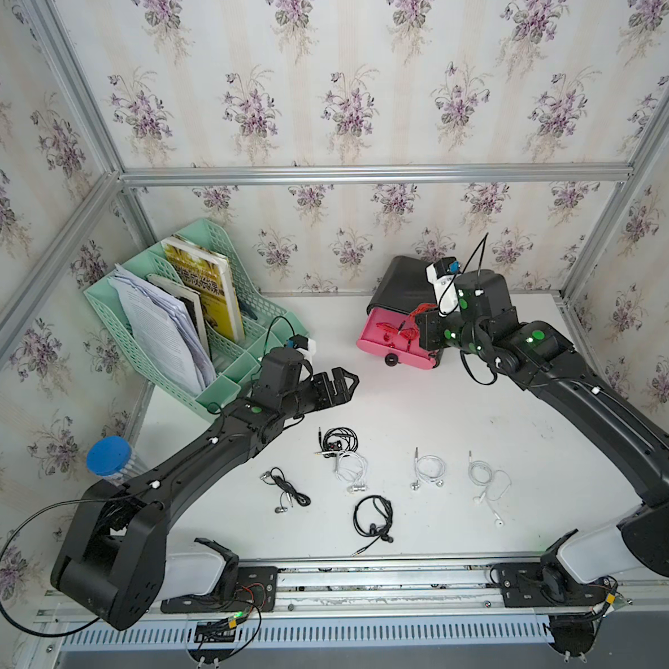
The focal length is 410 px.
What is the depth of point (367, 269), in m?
1.204
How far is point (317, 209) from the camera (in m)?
1.069
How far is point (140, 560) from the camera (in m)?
0.406
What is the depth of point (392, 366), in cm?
91.7
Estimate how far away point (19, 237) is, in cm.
70.8
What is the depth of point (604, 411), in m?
0.465
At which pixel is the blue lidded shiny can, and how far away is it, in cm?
(106, 454), 71.6 cm
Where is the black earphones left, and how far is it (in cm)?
(276, 476), 87.8 cm
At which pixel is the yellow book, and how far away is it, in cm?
(208, 272), 93.3 cm
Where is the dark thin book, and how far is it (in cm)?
(189, 298), 93.0 cm
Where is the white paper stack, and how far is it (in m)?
(159, 320), 0.848 m
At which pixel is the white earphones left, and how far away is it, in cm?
(351, 468), 89.7 cm
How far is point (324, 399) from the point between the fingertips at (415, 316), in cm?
22.6
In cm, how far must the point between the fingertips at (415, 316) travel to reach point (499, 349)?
24.7
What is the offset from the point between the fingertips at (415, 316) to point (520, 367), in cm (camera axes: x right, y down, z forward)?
10.0, 7.4, -24.3
